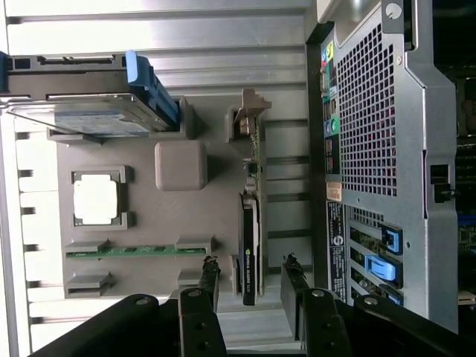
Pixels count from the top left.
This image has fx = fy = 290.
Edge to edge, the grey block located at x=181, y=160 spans 3 cm.
